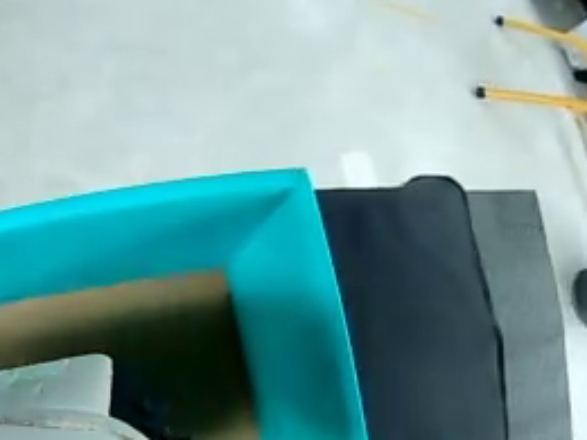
Between the spot at pixel 529,39 and the spot at pixel 323,1, what's closest to the camera?
spot at pixel 323,1
Between the spot at pixel 351,301 and the spot at pixel 563,179, what's closest to the camera?
spot at pixel 351,301
Between the spot at pixel 497,53 and the spot at pixel 287,7, what's closest to the camera?
spot at pixel 287,7
Report the depth value at the spot at pixel 495,154. In m, please.
1.52
How far is the spot at pixel 563,179 to the spot at pixel 495,154? In m, please.
0.38
